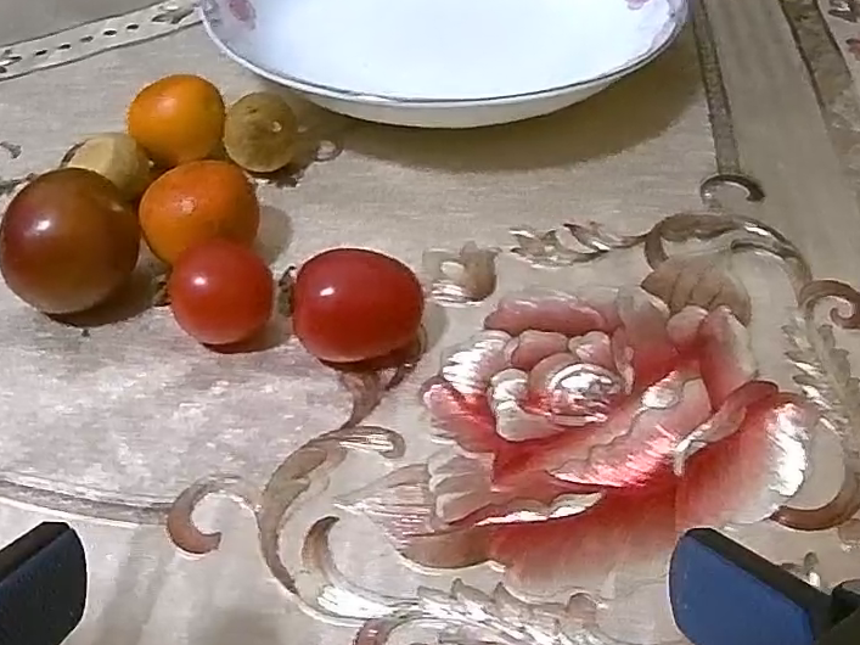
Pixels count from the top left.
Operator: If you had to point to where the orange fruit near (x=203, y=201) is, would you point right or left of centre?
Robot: Left
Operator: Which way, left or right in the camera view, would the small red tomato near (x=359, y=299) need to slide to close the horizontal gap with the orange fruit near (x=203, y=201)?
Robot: Left
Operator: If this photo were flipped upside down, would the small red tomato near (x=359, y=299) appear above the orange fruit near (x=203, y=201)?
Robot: Yes
